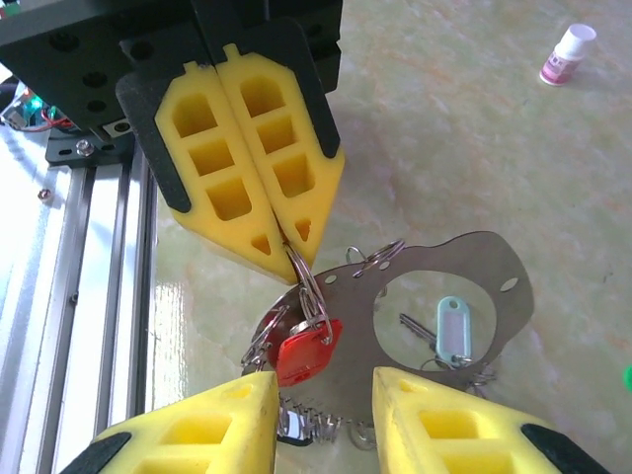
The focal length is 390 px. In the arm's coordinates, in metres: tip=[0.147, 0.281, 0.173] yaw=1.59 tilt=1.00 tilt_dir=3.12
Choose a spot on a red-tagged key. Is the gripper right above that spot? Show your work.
Red-tagged key: at (306, 352)
Going straight down, the gripper lands at: (313, 442)
Gap right in the image ≈ -0.005 m
Gap up in the image ≈ 0.015 m
Image right, in the arm's axes = (cos(yaw), sin(yaw)) = (cos(1.59), sin(1.59)) = (-0.019, 1.000)
Image up, in the arm's axes = (-sin(yaw), cos(yaw)) = (-1.000, -0.019)
Move = gap right × image right + gap up × image up = -0.005 × (-0.019, 1.000) + 0.015 × (-1.000, -0.019) = (-0.015, -0.005) m
Goal = tip + move = (0.147, 0.281) + (-0.015, -0.005) = (0.132, 0.276) m
Length of the move = √((-0.015)² + (-0.005)²) = 0.016 m
Lined up (within 0.02 m)? 0.016 < 0.02, so yes
